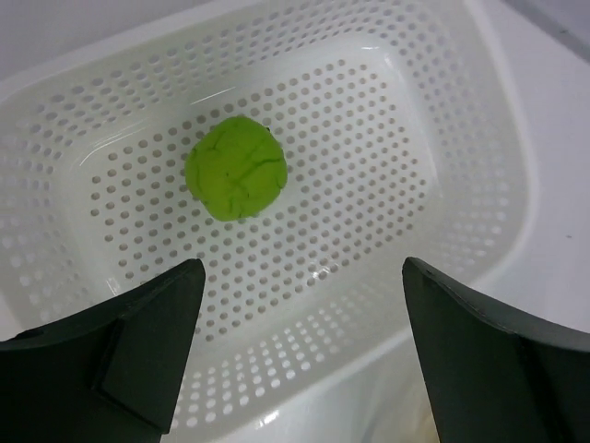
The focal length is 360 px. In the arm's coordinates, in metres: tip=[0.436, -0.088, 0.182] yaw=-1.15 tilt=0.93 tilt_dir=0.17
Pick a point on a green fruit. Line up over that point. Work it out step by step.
Green fruit: at (236, 166)
Spot straight below the gripper: (245, 248)
Offset right in the image: about -0.015 m
Offset up in the image: about 0.056 m
Image right, in the arm's axes = (cos(yaw), sin(yaw)) = (cos(-1.15), sin(-1.15)) = (0.408, -0.913)
Image up, in the arm's axes = (-sin(yaw), cos(yaw)) = (0.913, 0.408)
Move = offset right * image right + offset up * image up = -0.015 * (0.408, -0.913) + 0.056 * (0.913, 0.408) = (0.045, 0.037) m
New position = tip + move = (0.436, -0.088) + (0.045, 0.037) = (0.481, -0.051) m
Distance to move = sqrt(0.045^2 + 0.037^2) = 0.058 m
Lined up already (within 0.02 m)? 0.058 >= 0.02, so no
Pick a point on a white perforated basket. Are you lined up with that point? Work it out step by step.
White perforated basket: at (380, 97)
Spot straight below the gripper: (245, 248)
Offset right in the image: about 0.119 m
Offset up in the image: about 0.134 m
Image right, in the arm's axes = (cos(yaw), sin(yaw)) = (cos(-1.15), sin(-1.15)) = (0.408, -0.913)
Image up, in the arm's axes = (-sin(yaw), cos(yaw)) = (0.913, 0.408)
Move = offset right * image right + offset up * image up = 0.119 * (0.408, -0.913) + 0.134 * (0.913, 0.408) = (0.171, -0.054) m
New position = tip + move = (0.436, -0.088) + (0.171, -0.054) = (0.607, -0.142) m
Distance to move = sqrt(0.171^2 + (-0.054)^2) = 0.179 m
Lined up (within 0.02 m)? 0.179 >= 0.02, so no
